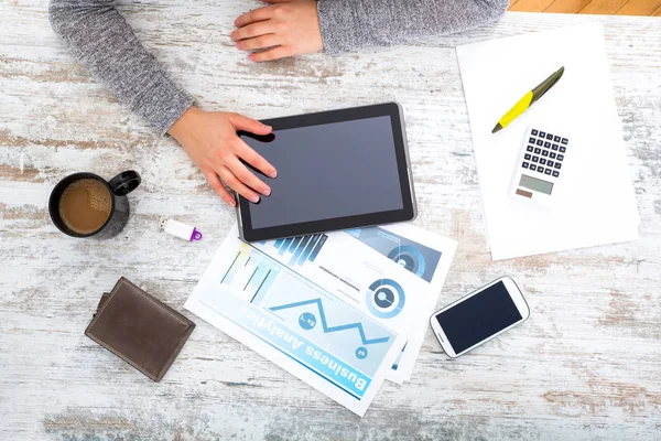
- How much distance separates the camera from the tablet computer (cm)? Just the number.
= 92.3
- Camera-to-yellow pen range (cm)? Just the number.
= 92.5
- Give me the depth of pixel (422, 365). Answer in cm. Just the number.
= 93.6
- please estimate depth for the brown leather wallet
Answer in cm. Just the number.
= 91.6
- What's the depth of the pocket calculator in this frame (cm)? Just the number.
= 92.3
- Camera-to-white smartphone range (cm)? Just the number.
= 93.6
